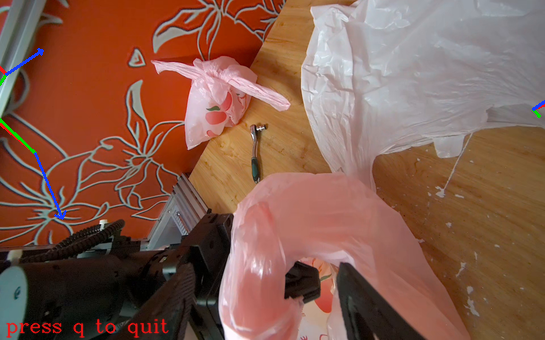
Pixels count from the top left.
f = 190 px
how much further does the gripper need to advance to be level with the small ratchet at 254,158 39.5 centimeters
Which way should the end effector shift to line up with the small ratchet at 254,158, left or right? Left
